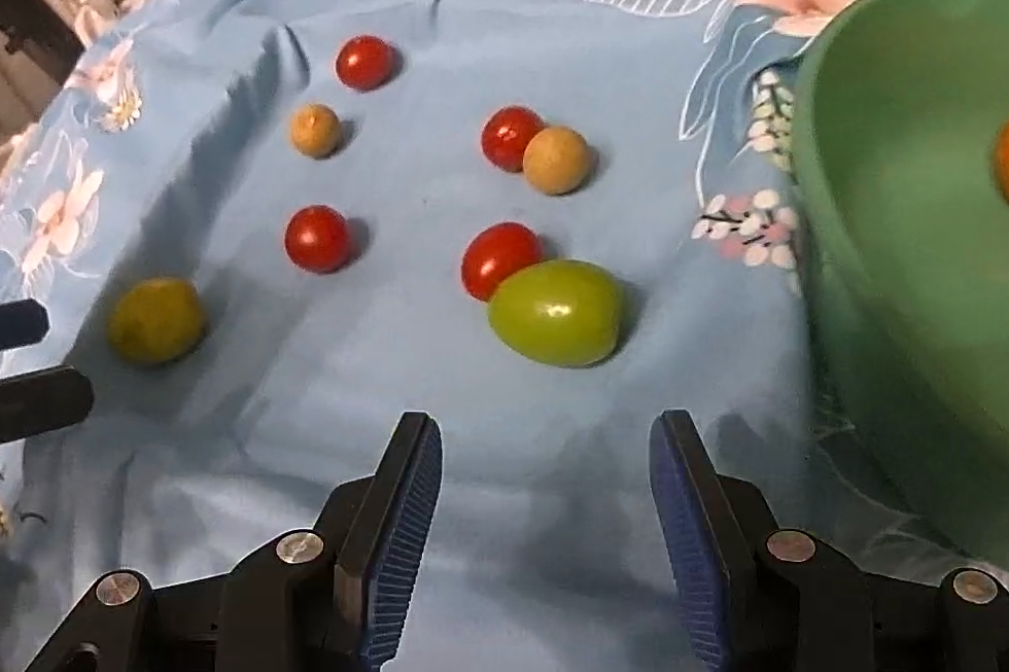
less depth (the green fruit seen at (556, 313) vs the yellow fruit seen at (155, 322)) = green fruit
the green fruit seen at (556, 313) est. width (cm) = 4.1
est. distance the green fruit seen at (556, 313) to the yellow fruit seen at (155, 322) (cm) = 16.9
